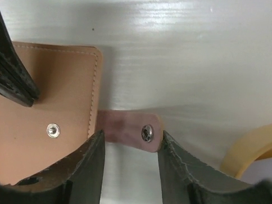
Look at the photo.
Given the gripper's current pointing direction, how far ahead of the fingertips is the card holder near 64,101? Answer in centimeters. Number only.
1.4
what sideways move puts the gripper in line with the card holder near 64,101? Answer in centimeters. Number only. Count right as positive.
-4.0
